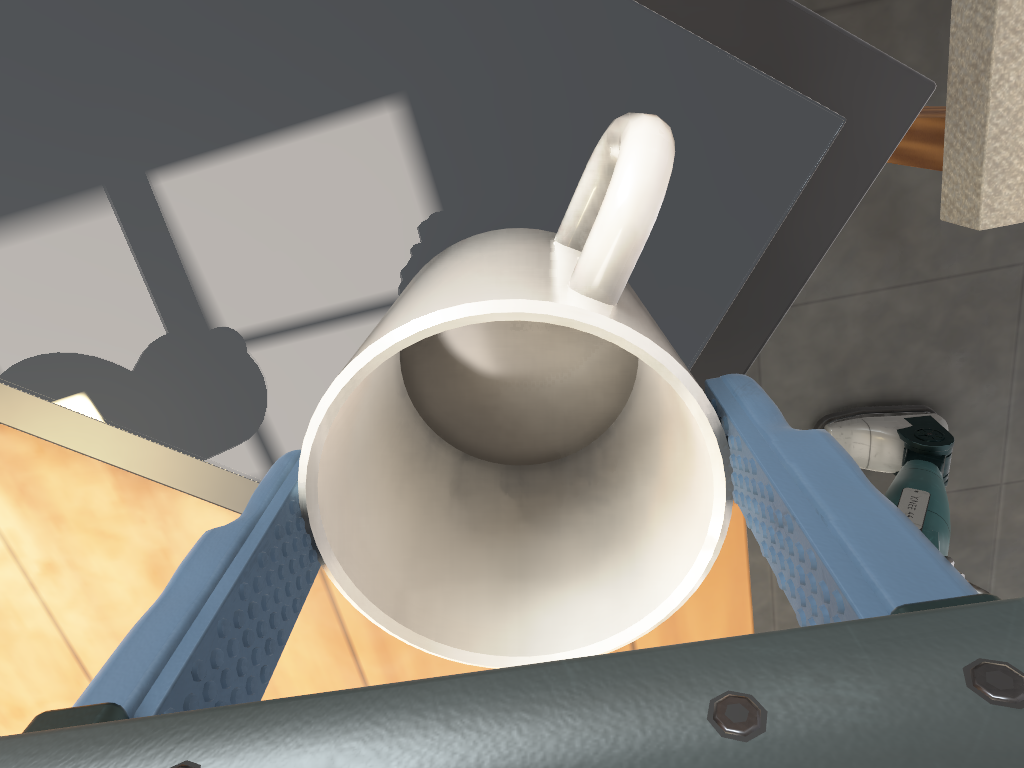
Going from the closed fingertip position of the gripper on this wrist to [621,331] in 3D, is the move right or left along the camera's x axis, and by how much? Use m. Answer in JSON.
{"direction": "right", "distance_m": 0.019}

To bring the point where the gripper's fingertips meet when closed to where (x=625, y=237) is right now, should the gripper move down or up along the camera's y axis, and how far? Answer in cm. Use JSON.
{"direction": "up", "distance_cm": 4.3}

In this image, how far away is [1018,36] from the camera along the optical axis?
42.5 cm

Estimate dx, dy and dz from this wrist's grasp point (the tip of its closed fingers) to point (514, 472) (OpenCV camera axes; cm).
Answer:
(0.0, 1.5, 7.1)

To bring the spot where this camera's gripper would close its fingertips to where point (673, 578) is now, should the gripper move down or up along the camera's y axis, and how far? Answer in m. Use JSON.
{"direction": "down", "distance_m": 0.028}

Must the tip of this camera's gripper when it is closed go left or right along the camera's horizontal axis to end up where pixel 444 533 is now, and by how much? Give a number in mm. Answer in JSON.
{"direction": "left", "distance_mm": 20}

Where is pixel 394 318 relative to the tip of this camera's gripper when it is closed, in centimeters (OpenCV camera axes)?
(-2.5, -2.9, -2.0)

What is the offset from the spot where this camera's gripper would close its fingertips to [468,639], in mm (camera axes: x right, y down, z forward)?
(-11, 45, 2)

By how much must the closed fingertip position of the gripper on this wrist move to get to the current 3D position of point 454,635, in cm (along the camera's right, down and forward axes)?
(-1.4, 4.4, 0.1)

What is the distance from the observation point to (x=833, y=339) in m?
1.034

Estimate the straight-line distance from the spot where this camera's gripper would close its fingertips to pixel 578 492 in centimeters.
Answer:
5.8

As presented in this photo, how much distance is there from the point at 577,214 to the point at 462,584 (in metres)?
0.103

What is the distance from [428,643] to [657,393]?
90 mm

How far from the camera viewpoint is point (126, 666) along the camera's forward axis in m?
0.094

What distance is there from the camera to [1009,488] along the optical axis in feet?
3.726

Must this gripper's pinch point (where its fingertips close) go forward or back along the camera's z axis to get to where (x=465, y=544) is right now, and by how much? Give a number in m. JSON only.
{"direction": "forward", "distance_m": 0.032}

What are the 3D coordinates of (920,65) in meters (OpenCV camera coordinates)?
(0.554, -0.432, 0.878)

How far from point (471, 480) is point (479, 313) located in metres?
0.106

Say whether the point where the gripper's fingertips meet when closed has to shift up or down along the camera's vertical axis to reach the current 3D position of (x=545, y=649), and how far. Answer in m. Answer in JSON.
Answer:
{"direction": "down", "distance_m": 0.047}

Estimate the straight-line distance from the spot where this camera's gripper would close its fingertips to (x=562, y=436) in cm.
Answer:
7.2
